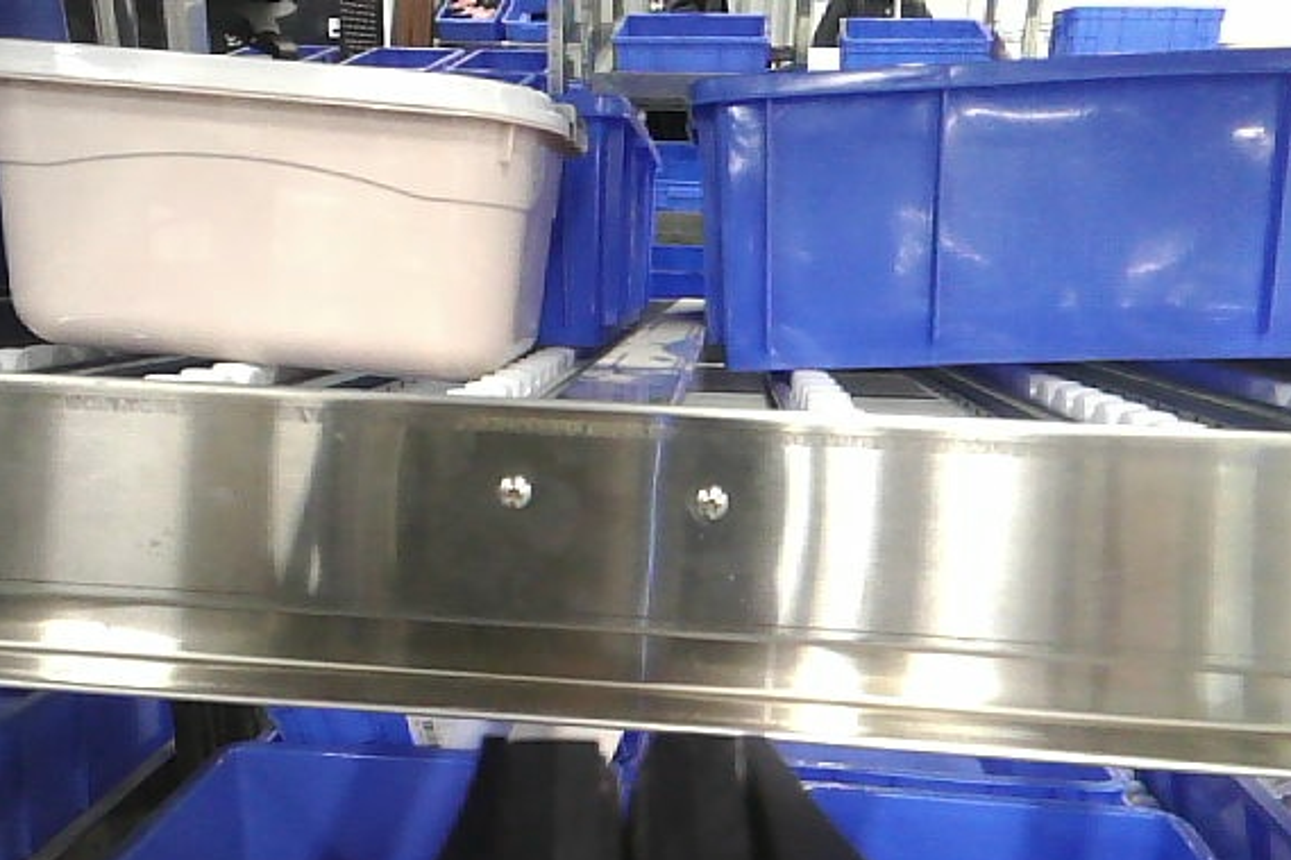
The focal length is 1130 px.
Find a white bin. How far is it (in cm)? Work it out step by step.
Location: (207, 205)
Edges: (0, 189), (547, 234)
Span in the image = sqrt((547 - 0)^2 + (234 - 189)^2) = 549 px
Physical span: about 29.1 cm
Depth = focal length * physical span / span in the image = 1130 * 29.1 / 549 = 59.9 cm
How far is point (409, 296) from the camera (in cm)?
58.9
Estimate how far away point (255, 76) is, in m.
0.56
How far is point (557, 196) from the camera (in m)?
0.74
